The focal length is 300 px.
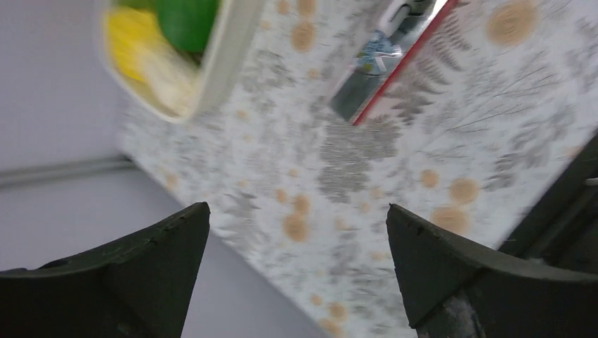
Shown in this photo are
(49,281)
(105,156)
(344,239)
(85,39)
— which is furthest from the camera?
(105,156)

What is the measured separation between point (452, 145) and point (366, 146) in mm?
101

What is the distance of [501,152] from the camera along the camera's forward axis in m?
0.317

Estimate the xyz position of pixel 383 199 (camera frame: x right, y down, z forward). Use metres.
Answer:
(0.108, 0.035, 0.393)

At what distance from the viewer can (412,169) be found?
14.48 inches

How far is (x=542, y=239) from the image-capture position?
31.4cm

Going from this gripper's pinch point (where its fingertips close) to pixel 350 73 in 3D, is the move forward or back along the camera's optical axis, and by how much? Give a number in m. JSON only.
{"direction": "forward", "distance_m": 0.194}

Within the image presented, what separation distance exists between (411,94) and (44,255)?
1.994ft

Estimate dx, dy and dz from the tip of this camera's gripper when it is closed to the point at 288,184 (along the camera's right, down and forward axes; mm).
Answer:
(-17, 1, 319)

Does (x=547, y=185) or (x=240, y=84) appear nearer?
(x=547, y=185)

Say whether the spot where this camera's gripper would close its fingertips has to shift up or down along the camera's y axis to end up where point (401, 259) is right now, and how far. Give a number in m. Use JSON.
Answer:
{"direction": "down", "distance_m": 0.018}

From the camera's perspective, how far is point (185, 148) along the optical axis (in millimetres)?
580

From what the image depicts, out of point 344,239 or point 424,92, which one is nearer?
point 424,92

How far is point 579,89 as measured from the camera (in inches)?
10.91

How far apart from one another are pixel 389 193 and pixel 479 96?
0.490ft

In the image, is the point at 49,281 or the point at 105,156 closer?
the point at 49,281

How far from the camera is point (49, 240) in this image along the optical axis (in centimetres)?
51.0

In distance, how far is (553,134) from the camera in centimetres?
29.2

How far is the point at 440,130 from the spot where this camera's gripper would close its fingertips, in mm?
262

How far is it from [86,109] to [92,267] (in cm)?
67.5

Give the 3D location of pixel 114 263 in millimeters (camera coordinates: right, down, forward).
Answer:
(-47, 23, 75)

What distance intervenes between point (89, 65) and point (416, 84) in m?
0.586

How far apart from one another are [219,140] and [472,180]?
39.0 cm

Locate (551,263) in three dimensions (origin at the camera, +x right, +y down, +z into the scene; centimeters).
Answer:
(26.2, 9.5, 31.2)

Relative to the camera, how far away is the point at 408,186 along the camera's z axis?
1.225 ft

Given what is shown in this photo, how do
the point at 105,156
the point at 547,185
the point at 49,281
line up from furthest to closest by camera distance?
the point at 105,156 > the point at 547,185 > the point at 49,281

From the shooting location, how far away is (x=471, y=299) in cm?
7.6
